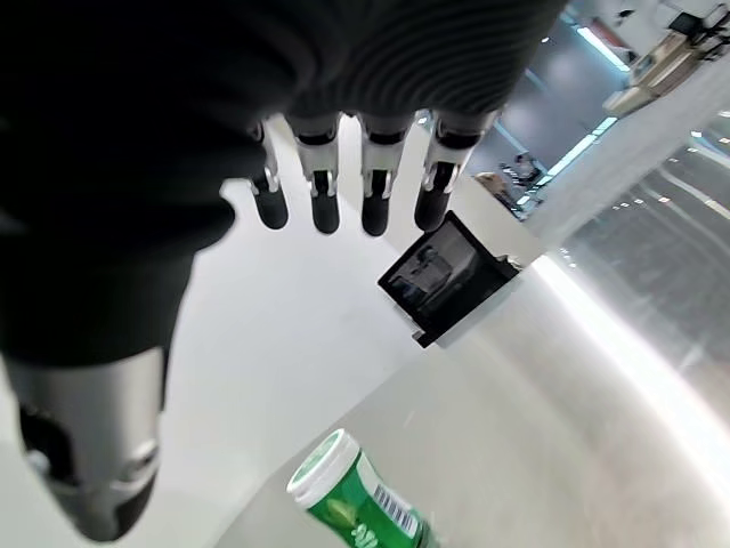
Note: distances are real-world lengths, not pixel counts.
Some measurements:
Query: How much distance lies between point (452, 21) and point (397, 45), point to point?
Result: 1.0 cm
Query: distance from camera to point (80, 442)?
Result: 5.5 cm
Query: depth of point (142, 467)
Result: 6.2 cm
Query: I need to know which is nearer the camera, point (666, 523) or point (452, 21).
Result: point (452, 21)
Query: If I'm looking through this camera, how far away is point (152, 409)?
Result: 6.0 cm
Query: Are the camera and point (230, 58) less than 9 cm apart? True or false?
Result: true
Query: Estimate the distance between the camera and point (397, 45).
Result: 6.6 cm
